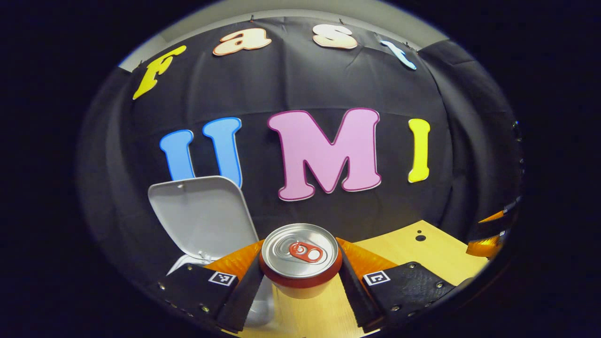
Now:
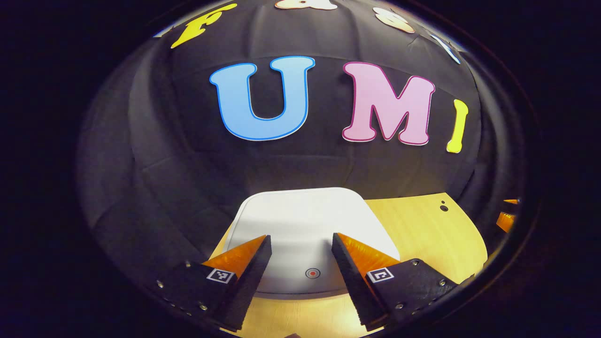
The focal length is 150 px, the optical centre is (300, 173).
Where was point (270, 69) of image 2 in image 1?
[203, 135]
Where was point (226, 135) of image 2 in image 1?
hidden
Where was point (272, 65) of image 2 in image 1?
[204, 131]
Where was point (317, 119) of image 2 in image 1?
[253, 182]
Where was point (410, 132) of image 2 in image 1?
[355, 178]
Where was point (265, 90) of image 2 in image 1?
[203, 158]
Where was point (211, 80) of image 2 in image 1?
[161, 146]
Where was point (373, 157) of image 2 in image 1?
[319, 211]
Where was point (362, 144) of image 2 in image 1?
[302, 202]
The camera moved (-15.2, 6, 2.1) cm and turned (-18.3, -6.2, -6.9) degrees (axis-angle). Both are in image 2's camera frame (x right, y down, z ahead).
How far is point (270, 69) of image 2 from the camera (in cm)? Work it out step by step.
Match in image 1: (203, 135)
Lens distortion: too large to triangulate
Estimated depth ≈ 33.8 cm
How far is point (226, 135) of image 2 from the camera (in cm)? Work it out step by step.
Match in image 1: hidden, so can't triangulate
Estimated depth ≈ 45.9 cm
